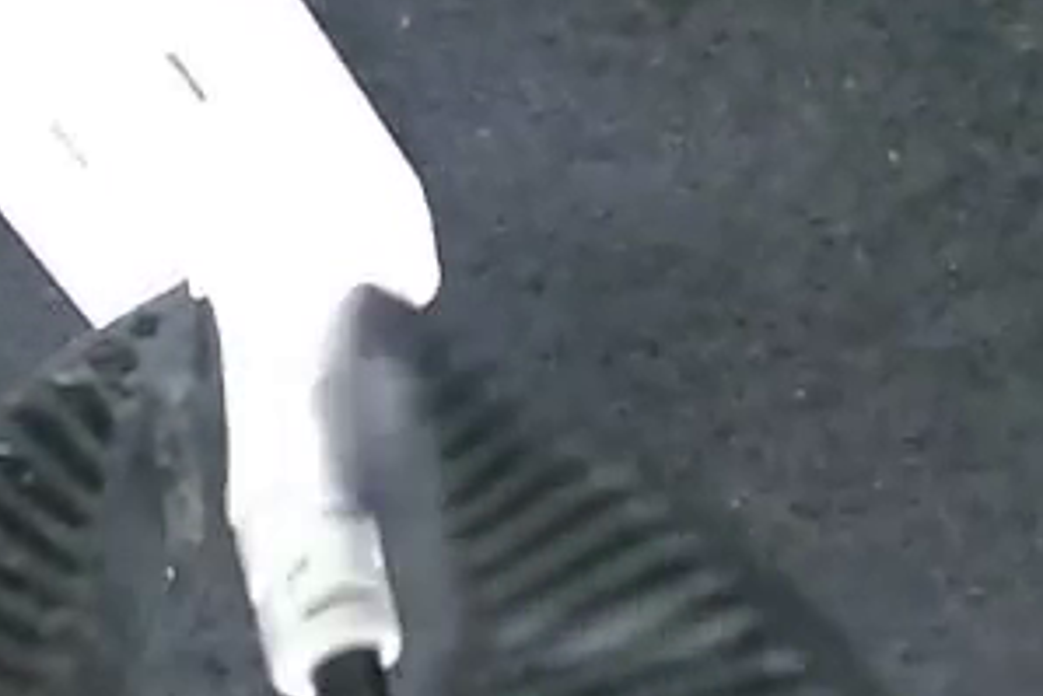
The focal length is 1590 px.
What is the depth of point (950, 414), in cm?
17.4
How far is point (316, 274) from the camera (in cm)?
13.2
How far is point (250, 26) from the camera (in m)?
0.139
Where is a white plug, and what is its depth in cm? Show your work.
Location: (110, 43)
Edges: (75, 303), (381, 119)
Apparent span = √((381 - 75)² + (303 - 119)²) = 357 px
True span ≈ 3.3 cm
Depth = focal length × true span / apparent span = 1590 × 3.3 / 357 = 14.7 cm
